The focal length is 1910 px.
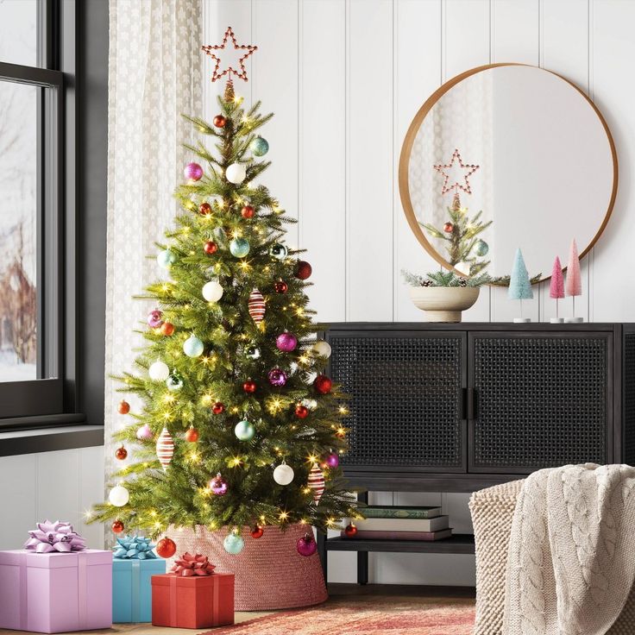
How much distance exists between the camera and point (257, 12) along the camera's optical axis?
739cm

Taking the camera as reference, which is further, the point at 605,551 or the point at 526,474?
the point at 526,474

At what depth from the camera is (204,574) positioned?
5.59 meters

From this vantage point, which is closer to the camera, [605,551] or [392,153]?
[605,551]

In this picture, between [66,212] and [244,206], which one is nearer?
[244,206]

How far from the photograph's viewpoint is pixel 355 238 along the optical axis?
7161mm

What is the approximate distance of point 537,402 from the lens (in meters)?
6.08

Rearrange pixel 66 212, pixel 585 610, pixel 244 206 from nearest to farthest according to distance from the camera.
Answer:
pixel 585 610, pixel 244 206, pixel 66 212

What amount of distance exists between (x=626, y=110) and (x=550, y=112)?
0.27m

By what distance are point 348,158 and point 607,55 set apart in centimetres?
107

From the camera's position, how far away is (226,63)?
7375 millimetres

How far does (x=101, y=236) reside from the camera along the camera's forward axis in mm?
7020

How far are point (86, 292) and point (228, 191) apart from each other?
4.26 ft

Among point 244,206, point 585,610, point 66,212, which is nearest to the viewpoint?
point 585,610

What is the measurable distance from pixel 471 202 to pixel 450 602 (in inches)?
57.2

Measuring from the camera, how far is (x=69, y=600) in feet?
17.8

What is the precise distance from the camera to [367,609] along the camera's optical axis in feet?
20.1

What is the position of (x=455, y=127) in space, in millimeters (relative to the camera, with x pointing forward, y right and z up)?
(6910, 497, 687)

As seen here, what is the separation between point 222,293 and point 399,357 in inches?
31.4

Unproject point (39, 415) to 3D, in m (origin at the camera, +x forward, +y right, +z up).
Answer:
(6.81, -0.99, -0.35)

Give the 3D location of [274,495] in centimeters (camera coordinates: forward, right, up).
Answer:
(584, -13, -54)

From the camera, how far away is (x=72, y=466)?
653cm

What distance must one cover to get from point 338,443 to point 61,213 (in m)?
1.62
